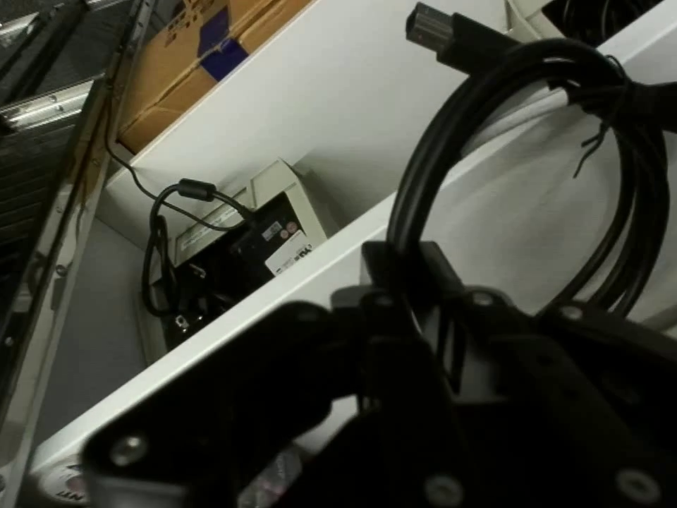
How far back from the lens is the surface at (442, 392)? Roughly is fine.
89 mm.
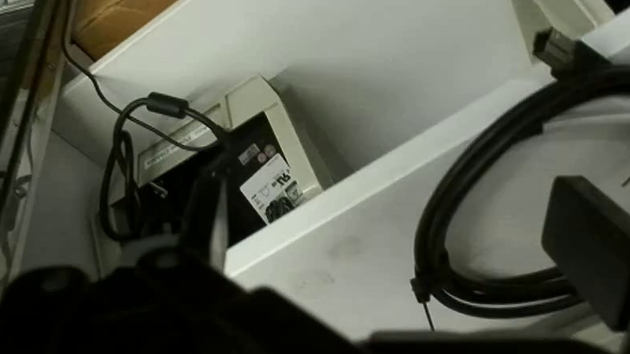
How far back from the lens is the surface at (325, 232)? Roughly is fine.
261 mm.
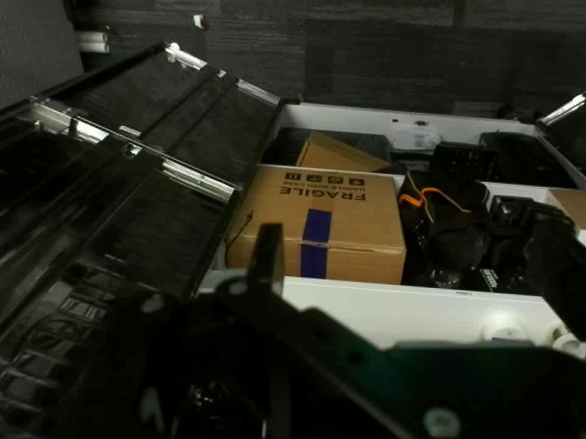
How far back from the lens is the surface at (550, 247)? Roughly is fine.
139 mm.
